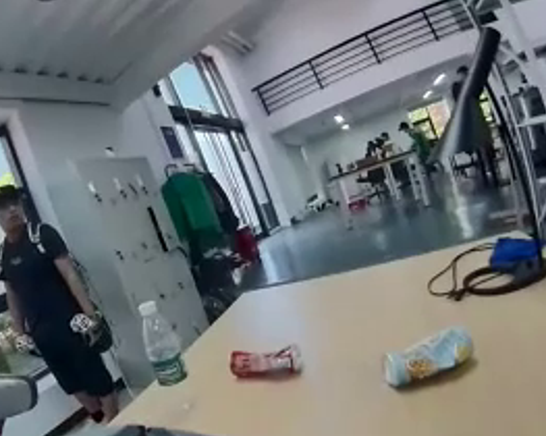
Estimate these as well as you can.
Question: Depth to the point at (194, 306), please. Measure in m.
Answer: 2.600 m

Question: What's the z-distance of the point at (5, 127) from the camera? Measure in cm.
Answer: 199.4 cm

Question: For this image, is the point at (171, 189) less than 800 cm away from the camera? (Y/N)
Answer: Y

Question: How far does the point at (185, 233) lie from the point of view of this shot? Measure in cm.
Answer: 330.0 cm

